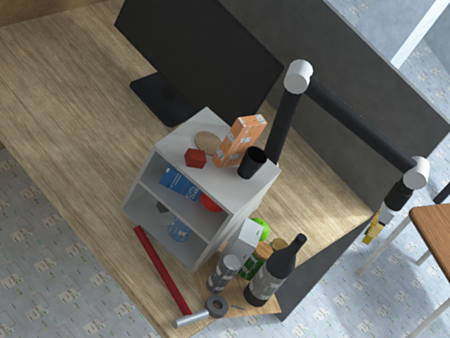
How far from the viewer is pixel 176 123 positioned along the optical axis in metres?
2.961

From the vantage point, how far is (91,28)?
310.8cm

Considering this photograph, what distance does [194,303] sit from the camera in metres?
2.516

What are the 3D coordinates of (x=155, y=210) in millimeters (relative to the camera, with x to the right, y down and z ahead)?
(-208, 126, 2665)

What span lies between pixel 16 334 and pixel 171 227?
822 millimetres

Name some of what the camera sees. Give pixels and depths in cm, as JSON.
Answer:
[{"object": "box", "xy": [239, 140], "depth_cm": 240.8}, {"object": "coaster", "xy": [207, 142], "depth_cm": 252.3}]

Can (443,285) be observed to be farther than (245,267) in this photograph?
Yes

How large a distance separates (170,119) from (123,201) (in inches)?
18.25

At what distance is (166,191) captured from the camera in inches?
99.86

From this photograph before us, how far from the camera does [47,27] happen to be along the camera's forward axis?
3.015 m

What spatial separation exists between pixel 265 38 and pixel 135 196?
88.0 cm

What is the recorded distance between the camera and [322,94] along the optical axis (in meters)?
2.511

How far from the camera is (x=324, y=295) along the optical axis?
3790 millimetres

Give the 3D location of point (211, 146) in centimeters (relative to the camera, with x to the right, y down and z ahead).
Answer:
(-3.9, -6.5, 252.0)

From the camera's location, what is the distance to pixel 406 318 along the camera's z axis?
391.0cm

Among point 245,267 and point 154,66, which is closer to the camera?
point 245,267

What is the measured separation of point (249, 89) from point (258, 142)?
0.366 meters

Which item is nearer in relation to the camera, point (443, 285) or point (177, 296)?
point (177, 296)
